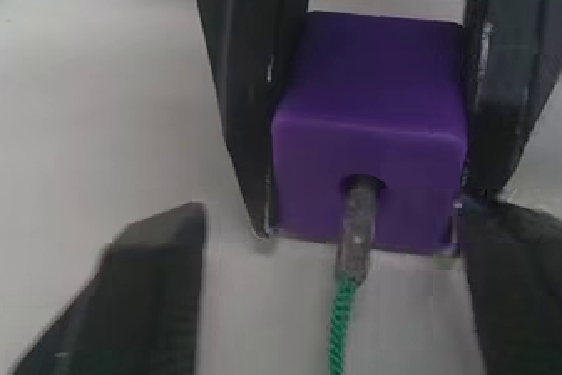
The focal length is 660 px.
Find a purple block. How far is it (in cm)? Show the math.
Location: (370, 104)
Edge pixels: (273, 123), (466, 140)
Apparent size = sqrt((466 - 273)^2 + (140 - 123)^2) = 194 px
True size: about 2.9 cm
Depth = focal length * true size / apparent size = 660 * 2.9 / 194 = 9.9 cm
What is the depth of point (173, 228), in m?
0.09
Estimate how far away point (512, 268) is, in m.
0.08
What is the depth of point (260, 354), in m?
0.11
